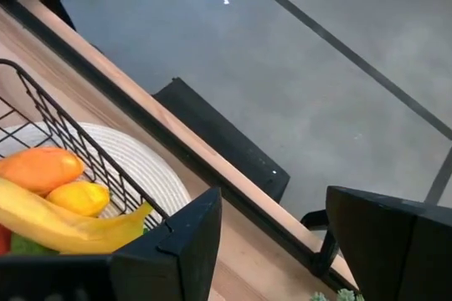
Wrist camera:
left or right from the fingertips to the yellow banana at [53, 219]	left
the orange mango at [38, 170] lateral side relative to the gripper	left
vertical error from the gripper's centerline to the yellow banana at [53, 219], wrist view (centimeters)	down by 10
end effector approach distance the yellow banana at [53, 219] (centimeters)	13
